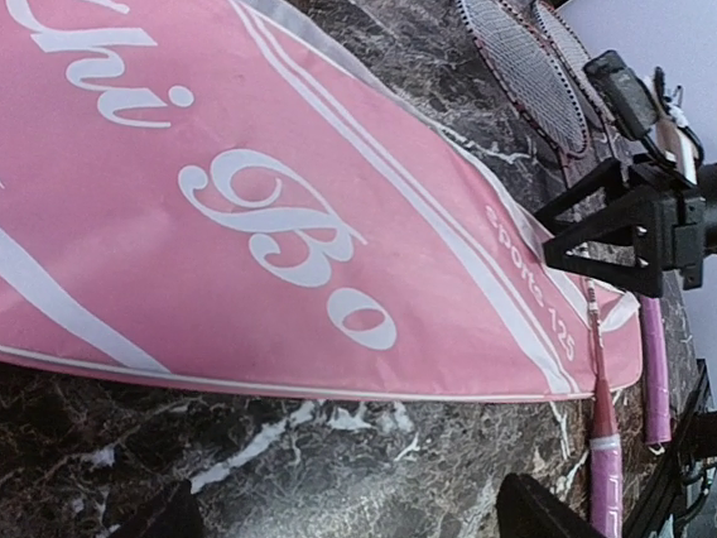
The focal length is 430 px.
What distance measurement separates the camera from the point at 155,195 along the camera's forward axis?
0.145m

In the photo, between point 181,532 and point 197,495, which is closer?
point 181,532

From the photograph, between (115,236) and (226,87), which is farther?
(226,87)

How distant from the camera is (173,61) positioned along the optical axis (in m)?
0.162

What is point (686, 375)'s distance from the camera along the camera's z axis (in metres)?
0.480

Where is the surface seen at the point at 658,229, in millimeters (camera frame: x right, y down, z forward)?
(170, -23, 205)

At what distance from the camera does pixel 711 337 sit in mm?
571

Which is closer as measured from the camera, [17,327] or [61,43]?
[17,327]

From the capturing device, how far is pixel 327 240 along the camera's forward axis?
0.592ft

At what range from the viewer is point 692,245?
202 millimetres

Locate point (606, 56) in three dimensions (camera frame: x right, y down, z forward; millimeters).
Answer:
(144, -123, 202)

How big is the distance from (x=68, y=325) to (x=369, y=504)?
13.5cm

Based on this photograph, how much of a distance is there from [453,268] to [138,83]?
6.63 inches

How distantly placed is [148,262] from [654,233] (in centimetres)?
25.1

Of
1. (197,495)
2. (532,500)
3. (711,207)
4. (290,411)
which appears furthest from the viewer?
(711,207)

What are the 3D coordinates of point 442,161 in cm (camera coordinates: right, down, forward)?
(4.6, -5.9, 22.9)

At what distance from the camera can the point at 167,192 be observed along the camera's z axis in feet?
0.485

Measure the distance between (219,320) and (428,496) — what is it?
12.6 centimetres

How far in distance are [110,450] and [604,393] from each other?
0.310 metres

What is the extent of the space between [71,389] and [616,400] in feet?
1.260

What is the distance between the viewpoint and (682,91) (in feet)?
1.822

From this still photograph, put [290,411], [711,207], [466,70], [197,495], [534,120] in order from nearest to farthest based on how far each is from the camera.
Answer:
[197,495] < [290,411] < [711,207] < [466,70] < [534,120]

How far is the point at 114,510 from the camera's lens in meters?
0.110
